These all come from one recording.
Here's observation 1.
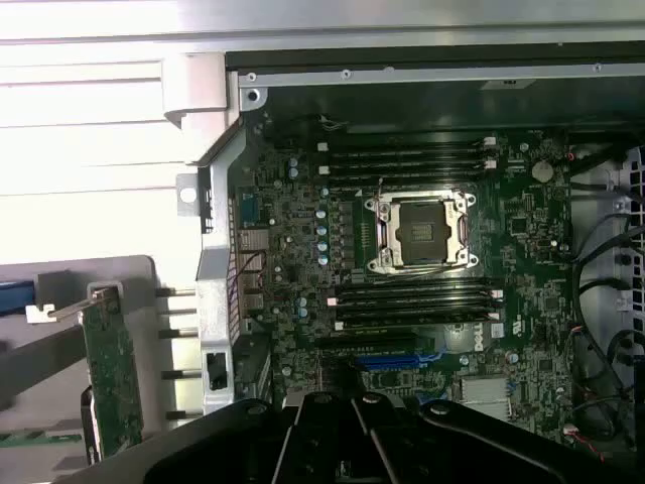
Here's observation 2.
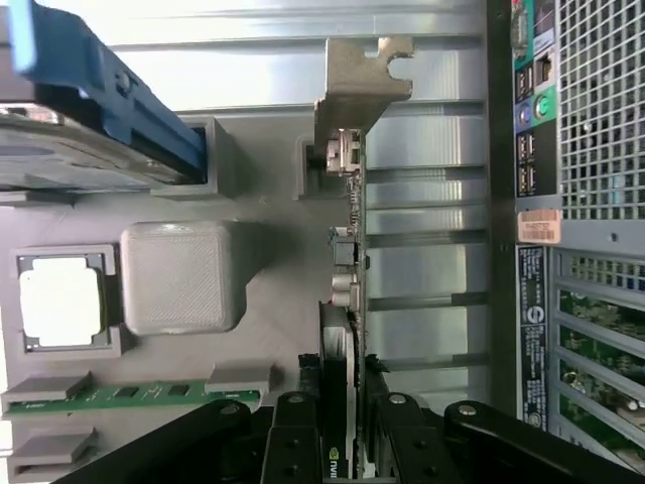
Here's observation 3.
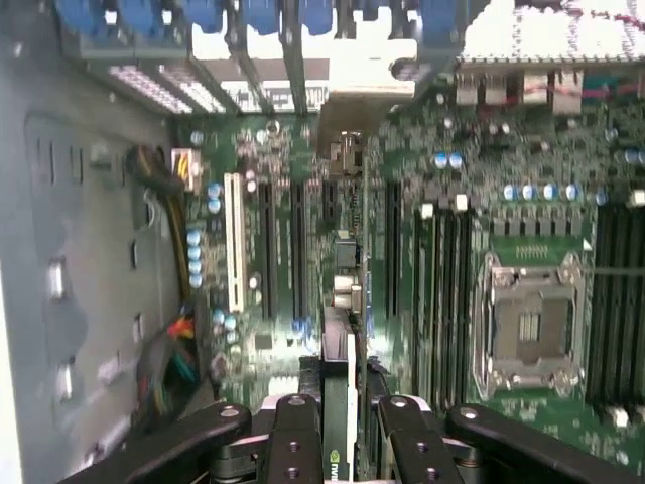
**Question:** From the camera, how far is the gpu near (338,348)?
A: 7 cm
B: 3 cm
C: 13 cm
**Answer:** C

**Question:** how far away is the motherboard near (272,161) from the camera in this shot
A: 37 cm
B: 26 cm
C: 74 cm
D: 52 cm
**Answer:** B

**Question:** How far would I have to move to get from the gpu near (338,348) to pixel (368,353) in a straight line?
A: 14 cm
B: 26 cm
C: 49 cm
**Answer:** A

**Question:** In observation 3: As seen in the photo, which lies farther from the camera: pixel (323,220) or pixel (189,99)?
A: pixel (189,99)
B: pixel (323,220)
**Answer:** B

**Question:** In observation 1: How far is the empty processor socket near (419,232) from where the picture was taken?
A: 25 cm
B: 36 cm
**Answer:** B

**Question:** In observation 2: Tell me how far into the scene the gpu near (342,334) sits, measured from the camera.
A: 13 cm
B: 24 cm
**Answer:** A

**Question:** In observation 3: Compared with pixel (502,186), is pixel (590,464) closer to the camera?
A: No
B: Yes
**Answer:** B

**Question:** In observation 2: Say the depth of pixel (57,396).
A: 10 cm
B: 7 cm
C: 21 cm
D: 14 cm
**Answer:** C

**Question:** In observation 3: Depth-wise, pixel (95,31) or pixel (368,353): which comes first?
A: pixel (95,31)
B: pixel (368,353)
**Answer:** A

